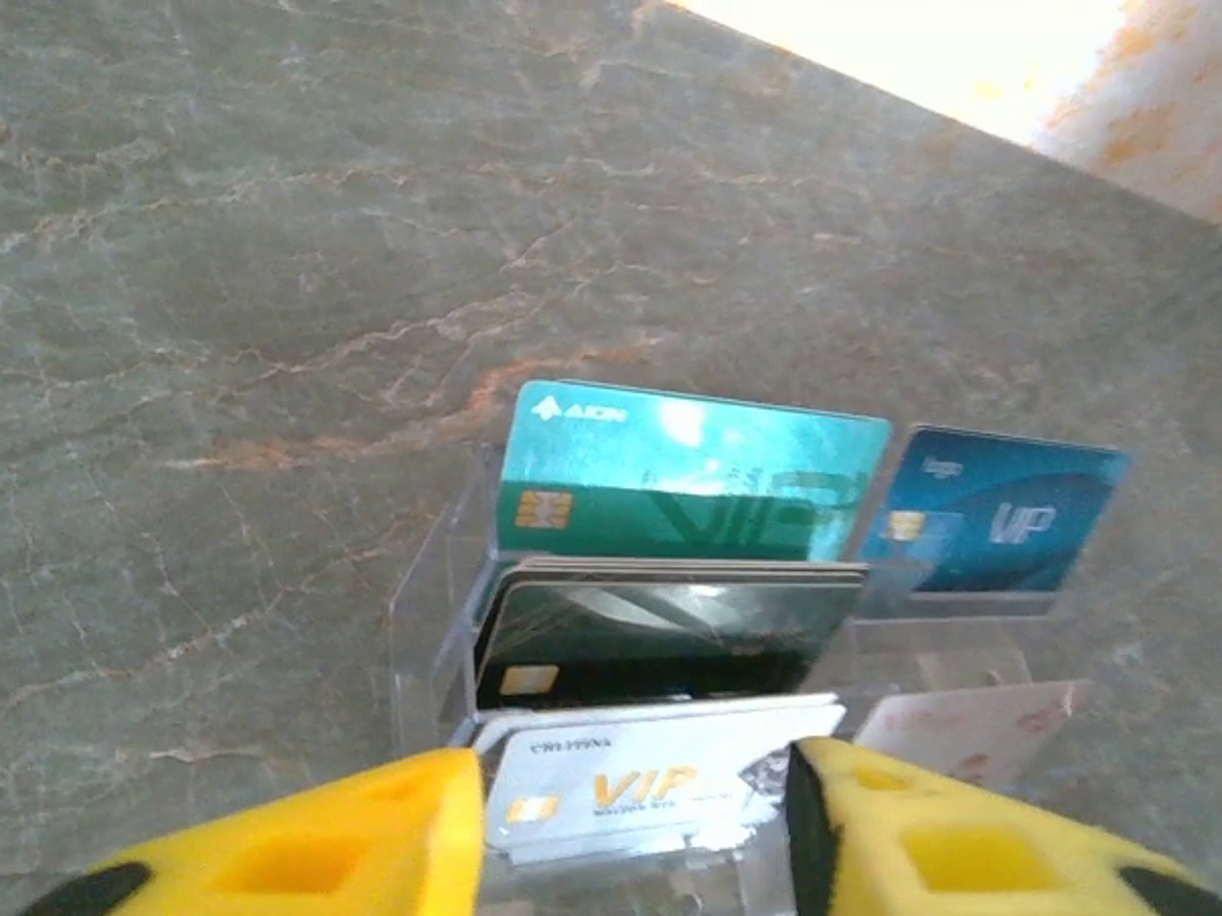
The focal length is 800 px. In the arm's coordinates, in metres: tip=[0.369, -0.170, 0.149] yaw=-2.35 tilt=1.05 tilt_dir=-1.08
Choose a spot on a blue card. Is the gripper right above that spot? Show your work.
Blue card: pixel (1002, 511)
Going straight down, the gripper lands at: (390, 871)
Gap right in the picture ≈ 0.129 m
Gap up in the picture ≈ 0.085 m
Picture right, in the arm's axes = (cos(yaw), sin(yaw)) = (cos(-2.35), sin(-2.35)) = (-0.703, -0.711)
Picture up, in the arm's axes = (-sin(yaw), cos(yaw)) = (0.711, -0.703)
Move = gap right * picture right + gap up * picture up = 0.129 * (-0.703, -0.711) + 0.085 * (0.711, -0.703) = (-0.030, -0.151) m
Goal = tip + move = (0.369, -0.170) + (-0.030, -0.151) = (0.339, -0.321) m
Distance to move = sqrt((-0.030)^2 + (-0.151)^2) = 0.154 m
Lined up (within 0.02 m)? 0.154 >= 0.02, so no
